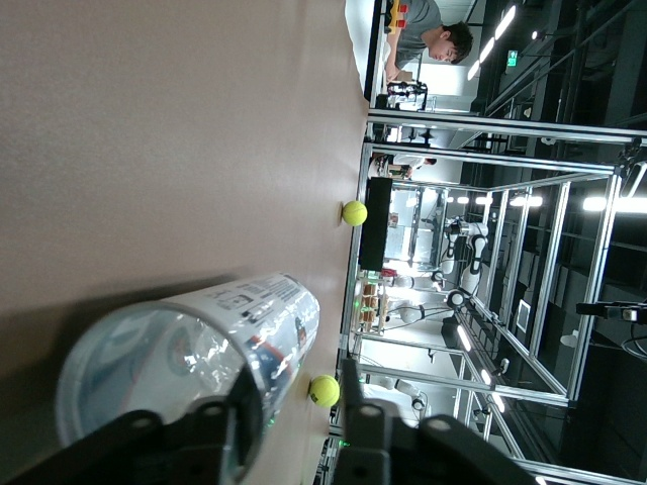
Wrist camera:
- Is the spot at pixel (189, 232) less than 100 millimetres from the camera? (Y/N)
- N.
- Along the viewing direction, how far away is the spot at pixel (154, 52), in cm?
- ~18.1 centimetres.
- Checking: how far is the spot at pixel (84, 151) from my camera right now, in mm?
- ~148 millimetres.
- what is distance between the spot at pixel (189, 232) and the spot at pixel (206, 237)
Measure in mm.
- ~23 millimetres.
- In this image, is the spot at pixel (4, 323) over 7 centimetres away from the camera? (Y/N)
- Y.
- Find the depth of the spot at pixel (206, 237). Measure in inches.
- ~10.2 inches.
